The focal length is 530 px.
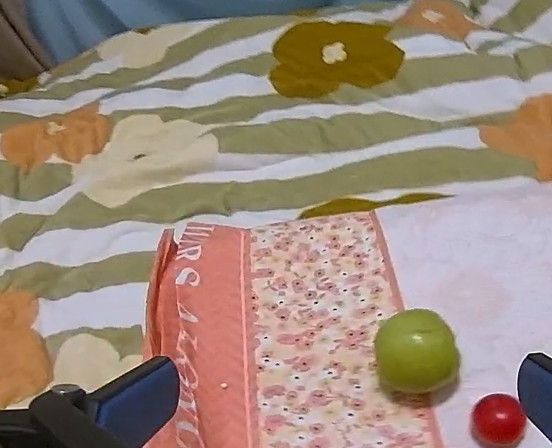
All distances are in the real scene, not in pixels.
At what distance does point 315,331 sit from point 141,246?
46.3 cm

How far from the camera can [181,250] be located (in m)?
0.436

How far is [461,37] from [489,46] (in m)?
0.112

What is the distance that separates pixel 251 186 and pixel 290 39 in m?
0.415

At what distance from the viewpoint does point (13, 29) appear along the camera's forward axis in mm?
1292

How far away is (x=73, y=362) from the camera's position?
0.630 metres

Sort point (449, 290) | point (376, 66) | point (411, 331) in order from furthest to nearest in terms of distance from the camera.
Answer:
point (376, 66) → point (449, 290) → point (411, 331)

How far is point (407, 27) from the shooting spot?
984mm

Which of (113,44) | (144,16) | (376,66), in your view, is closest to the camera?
(376,66)

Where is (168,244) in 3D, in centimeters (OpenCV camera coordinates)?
(-9.1, 1.7, 43.9)

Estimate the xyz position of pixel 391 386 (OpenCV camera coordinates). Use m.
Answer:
(0.068, 0.098, 0.302)

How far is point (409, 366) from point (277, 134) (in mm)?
624

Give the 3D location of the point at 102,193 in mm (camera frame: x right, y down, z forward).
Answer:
(-293, -52, 853)

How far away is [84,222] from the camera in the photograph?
32.35 inches

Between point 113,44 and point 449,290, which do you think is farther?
point 113,44

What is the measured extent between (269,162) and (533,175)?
0.408 meters

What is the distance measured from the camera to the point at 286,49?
3.429 ft

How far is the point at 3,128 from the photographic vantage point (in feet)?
3.169

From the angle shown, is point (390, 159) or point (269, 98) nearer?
point (390, 159)

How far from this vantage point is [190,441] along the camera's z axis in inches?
11.13

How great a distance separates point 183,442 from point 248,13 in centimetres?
141.4

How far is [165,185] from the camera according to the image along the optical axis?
0.846 m

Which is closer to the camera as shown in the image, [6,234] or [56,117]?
[6,234]
